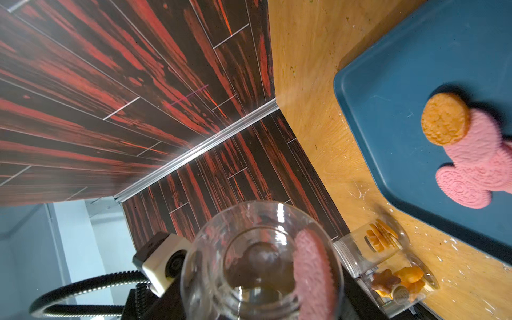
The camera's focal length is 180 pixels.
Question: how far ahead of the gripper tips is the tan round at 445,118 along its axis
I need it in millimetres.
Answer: 87

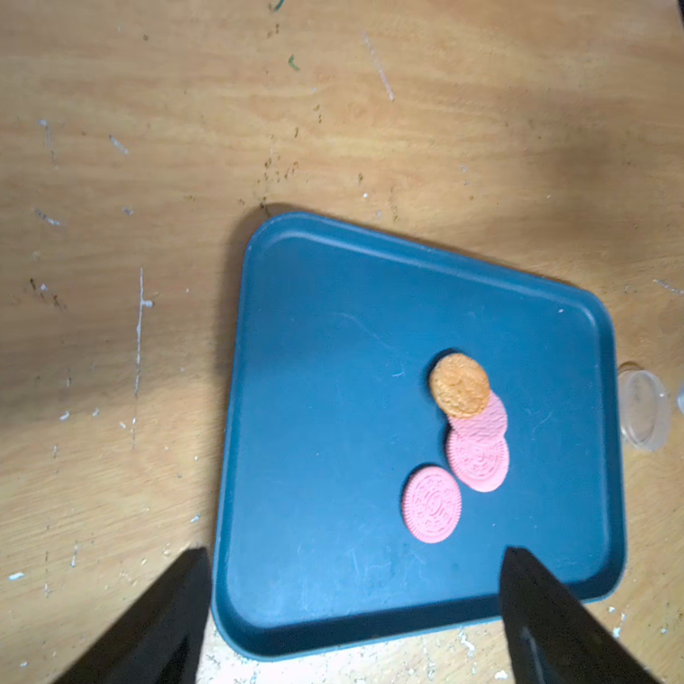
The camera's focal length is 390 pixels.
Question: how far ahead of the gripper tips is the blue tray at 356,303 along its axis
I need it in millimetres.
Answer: 169

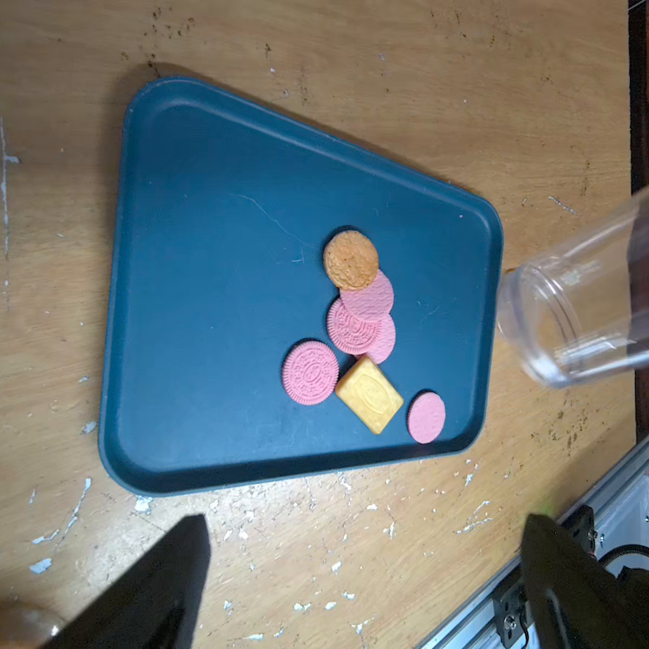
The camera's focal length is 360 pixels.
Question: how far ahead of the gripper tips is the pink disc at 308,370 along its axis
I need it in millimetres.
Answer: 157

